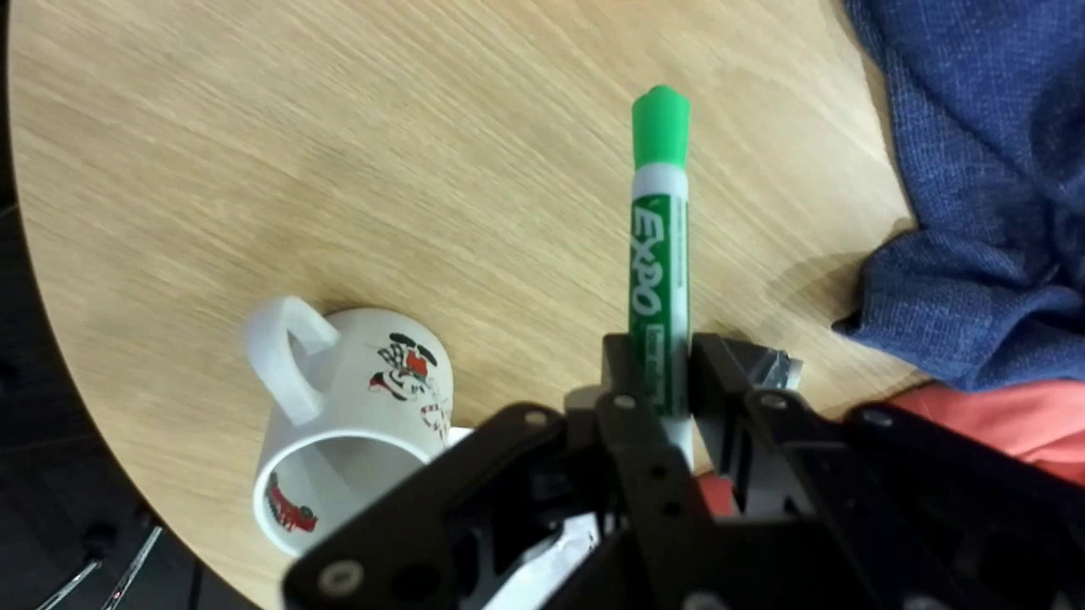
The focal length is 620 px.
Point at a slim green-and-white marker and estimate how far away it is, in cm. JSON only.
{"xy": [661, 108], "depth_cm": 17.3}
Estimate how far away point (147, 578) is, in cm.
145.9
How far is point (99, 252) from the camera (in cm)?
31.4
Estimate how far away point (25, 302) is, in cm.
107.0
